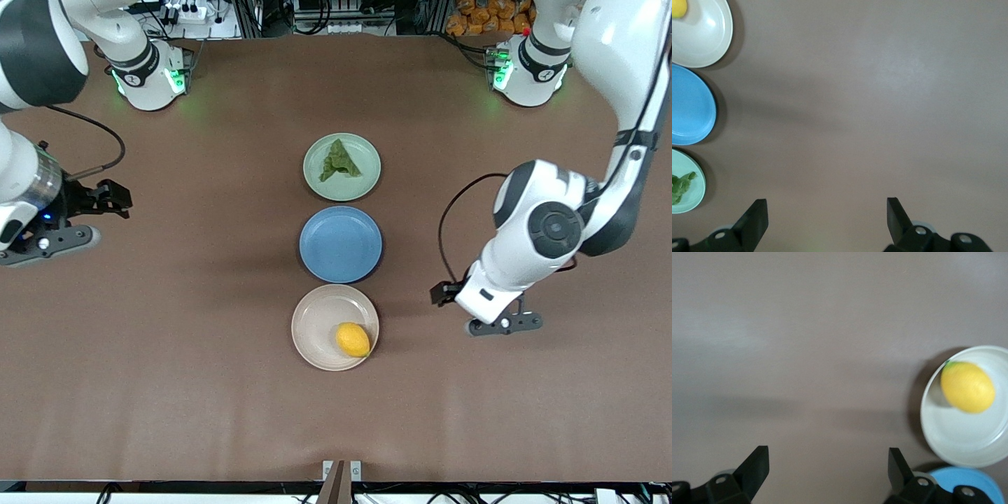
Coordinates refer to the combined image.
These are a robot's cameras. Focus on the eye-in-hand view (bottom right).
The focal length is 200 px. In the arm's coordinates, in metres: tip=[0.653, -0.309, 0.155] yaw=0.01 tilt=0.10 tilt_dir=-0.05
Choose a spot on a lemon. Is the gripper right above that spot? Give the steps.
Lemon: at (967, 387)
Going straight down, the gripper lands at: (825, 412)
Offset right in the image ≈ 0.186 m
Offset up in the image ≈ 0.039 m
Image right, in the arm's axes = (cos(yaw), sin(yaw)) = (cos(0.01), sin(0.01)) = (1.000, 0.010)
Image up, in the arm's axes = (-sin(yaw), cos(yaw)) = (-0.010, 1.000)
Move = offset right × image right + offset up × image up = 0.186 × (1.000, 0.010) + 0.039 × (-0.010, 1.000) = (0.186, 0.041) m
New position = tip + move = (0.653, -0.309) + (0.186, 0.041) = (0.839, -0.268) m
Distance to move = √(0.186² + 0.041²) = 0.190 m
Lined up (within 0.02 m)? 0.190 ≥ 0.02, so no
